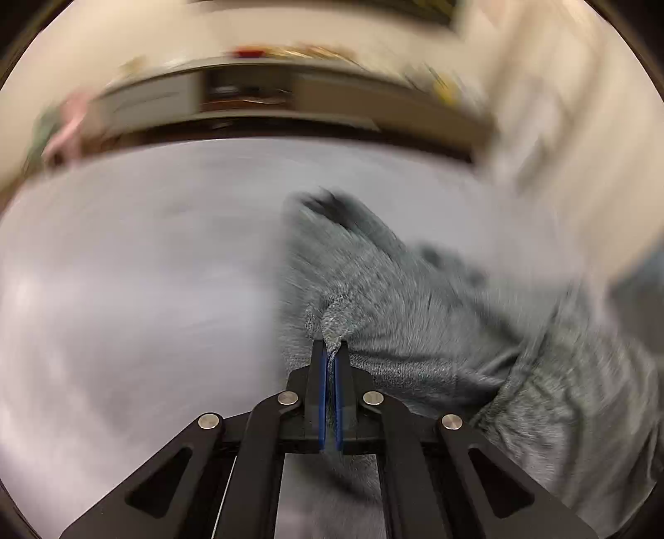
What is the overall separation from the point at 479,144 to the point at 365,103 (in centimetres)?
73.2

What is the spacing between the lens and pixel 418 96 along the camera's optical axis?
3.077ft

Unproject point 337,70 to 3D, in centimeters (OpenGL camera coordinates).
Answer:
(3.8, 89.9, -82.7)

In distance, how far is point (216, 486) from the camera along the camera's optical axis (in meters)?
0.047

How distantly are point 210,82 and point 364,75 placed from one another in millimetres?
717

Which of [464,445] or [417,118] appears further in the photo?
[417,118]

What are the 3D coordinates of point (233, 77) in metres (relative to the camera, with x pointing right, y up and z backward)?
(-0.453, 0.965, -0.876)

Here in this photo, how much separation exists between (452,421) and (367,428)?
0.026m

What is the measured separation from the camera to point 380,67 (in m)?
0.870

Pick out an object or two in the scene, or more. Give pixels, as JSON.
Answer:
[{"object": "long low cabinet", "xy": [257, 95]}, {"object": "grey knitted garment", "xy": [436, 315]}]

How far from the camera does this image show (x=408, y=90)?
0.911m

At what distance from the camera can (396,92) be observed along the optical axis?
3.026ft

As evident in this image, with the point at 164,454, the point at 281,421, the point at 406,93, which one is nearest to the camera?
the point at 164,454

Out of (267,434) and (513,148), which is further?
(513,148)

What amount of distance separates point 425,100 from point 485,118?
402 mm

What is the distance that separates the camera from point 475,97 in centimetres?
103.8

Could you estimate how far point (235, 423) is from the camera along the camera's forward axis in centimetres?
6.7

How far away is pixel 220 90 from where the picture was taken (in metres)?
0.911
